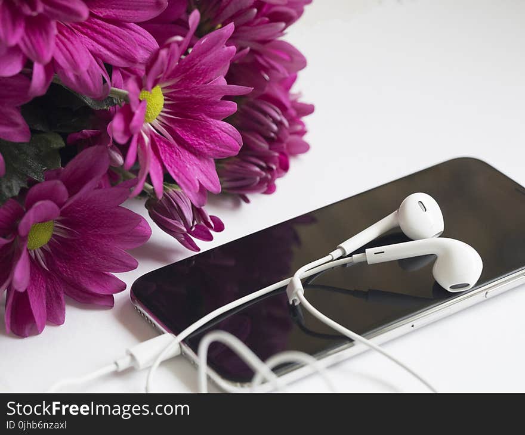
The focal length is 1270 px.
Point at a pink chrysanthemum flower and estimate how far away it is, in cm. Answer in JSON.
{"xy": [181, 114], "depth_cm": 41.1}
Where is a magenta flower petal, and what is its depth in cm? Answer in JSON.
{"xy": [116, 42], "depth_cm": 39.0}
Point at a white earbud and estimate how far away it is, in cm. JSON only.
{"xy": [445, 265], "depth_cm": 43.3}
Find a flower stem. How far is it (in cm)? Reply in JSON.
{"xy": [133, 176], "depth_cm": 44.2}
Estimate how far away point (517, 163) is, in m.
0.542
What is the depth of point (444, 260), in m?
0.435
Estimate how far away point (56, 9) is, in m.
0.361
